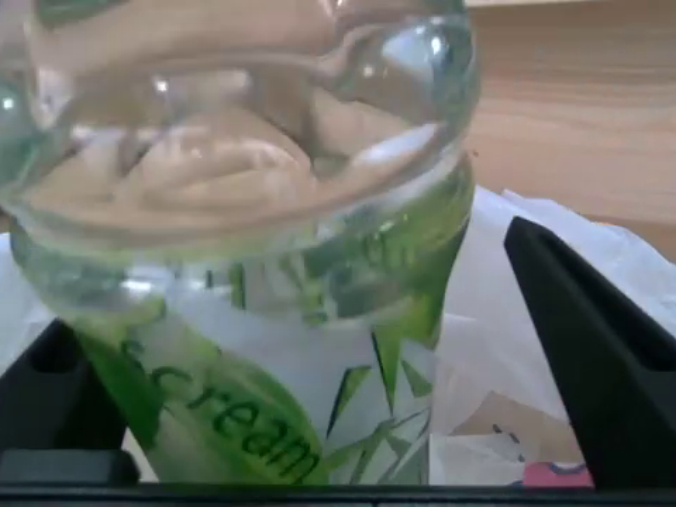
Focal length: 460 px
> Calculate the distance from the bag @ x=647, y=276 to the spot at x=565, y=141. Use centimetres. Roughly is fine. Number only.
22
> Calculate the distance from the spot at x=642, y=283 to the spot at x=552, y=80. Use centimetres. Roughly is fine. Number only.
22
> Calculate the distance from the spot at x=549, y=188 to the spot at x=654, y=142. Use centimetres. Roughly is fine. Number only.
7
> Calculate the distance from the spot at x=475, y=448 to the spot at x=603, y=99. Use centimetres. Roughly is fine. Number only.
27
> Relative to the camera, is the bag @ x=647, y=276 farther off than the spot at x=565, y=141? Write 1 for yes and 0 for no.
0
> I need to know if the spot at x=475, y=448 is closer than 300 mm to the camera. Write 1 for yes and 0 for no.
1
